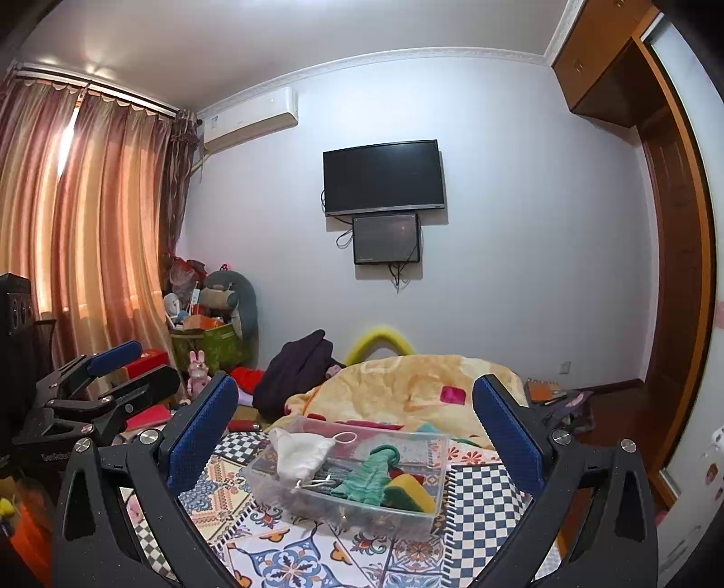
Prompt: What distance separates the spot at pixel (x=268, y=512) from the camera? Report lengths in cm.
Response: 30.4cm from the camera.

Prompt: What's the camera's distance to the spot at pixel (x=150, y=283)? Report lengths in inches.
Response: Depth: 62.4in.

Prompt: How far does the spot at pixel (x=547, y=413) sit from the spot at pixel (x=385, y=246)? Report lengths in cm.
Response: It comes to 134.5cm.

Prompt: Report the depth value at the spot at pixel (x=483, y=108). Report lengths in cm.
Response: Maybe 137.4cm.

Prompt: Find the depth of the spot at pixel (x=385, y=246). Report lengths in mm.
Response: Looks like 1610mm.

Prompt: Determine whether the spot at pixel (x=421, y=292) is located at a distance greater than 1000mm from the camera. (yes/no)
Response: yes

